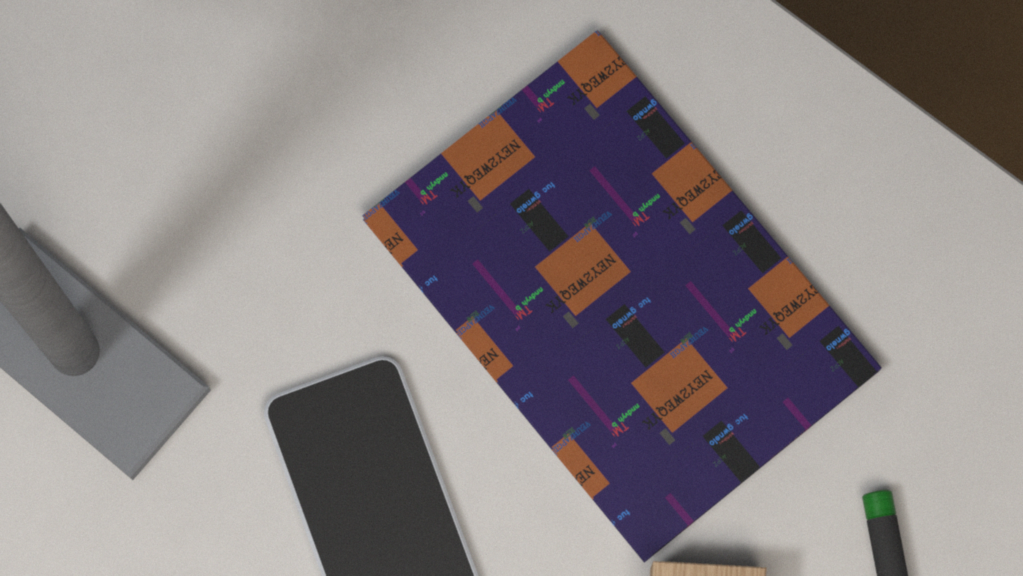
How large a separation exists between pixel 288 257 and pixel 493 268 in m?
0.105

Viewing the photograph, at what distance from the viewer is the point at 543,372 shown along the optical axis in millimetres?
1709

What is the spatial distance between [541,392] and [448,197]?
110mm

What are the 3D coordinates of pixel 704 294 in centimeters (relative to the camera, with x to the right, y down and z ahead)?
(9.7, 0.3, 171.6)

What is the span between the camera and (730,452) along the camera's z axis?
5.582 ft

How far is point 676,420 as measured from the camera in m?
1.704

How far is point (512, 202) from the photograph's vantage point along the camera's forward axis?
1.725m

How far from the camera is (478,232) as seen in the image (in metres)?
1.722

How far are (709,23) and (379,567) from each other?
0.327 metres

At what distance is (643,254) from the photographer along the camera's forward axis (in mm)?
1720

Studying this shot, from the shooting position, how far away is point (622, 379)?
67.25 inches

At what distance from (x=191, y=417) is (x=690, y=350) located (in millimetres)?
253

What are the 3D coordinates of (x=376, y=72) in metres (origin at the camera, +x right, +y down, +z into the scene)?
(-0.069, -0.111, 1.749)

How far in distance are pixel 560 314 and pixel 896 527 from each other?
19.8 cm

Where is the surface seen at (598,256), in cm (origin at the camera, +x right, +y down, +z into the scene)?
(4.4, -1.6, 172.0)

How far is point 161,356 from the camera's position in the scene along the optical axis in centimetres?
170.6

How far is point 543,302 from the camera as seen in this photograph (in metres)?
1.715

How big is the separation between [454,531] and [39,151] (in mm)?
289
